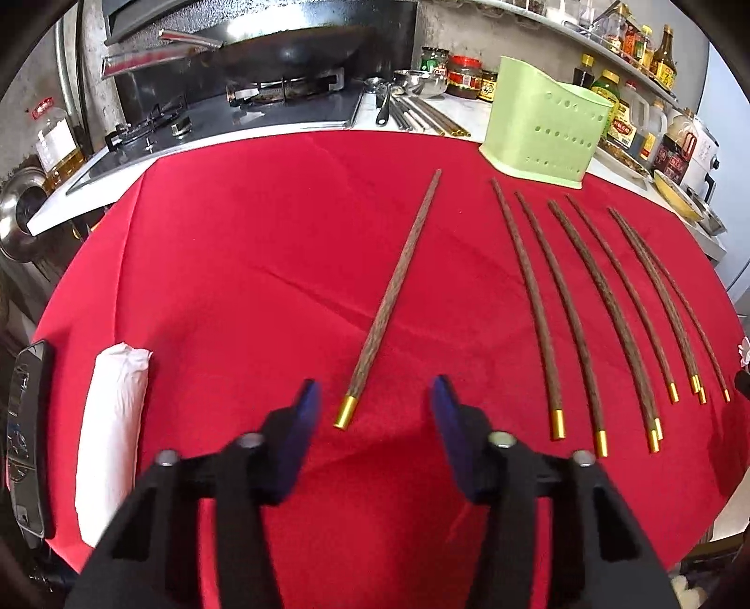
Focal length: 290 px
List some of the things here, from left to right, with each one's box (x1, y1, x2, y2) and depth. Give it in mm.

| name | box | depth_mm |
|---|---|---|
| black gas stove | [68, 70, 364, 193] | 406 |
| light green plastic basket | [480, 57, 613, 189] | 222 |
| brown wooden chopstick | [492, 178, 565, 440] | 134 |

